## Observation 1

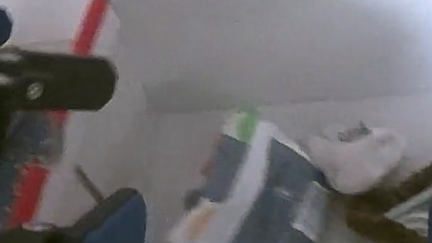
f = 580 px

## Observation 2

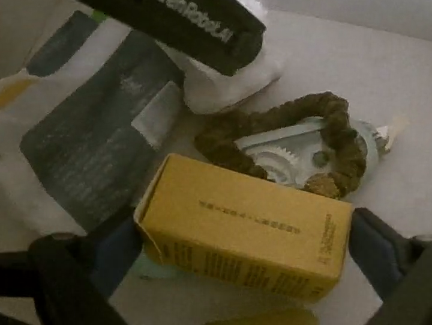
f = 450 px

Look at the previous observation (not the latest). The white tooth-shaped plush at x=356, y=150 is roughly 5.0 cm across.
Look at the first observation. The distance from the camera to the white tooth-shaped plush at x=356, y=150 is 30.1 cm.
